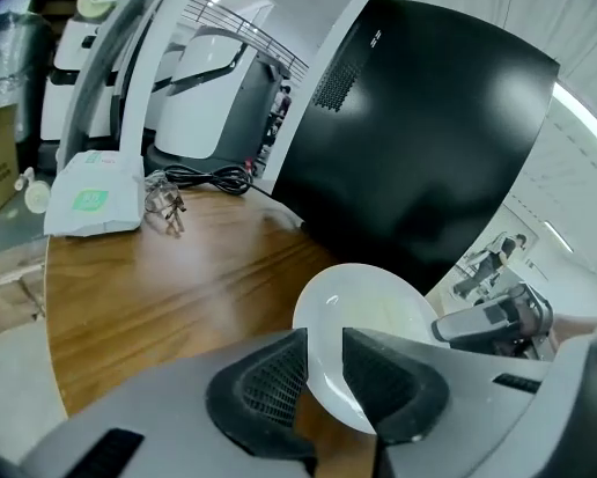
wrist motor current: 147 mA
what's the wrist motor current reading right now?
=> 147 mA
What is the depth value of the point near (428, 147)? Reply in plain English.
=> From the lens, the point near (428, 147) is about 0.211m away.
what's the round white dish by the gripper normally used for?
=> serving food
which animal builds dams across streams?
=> the beaver
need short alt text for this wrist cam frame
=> Robot gripper reaching a white plate
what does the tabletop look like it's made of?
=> It looks like wood, or a wood-grain laminate.
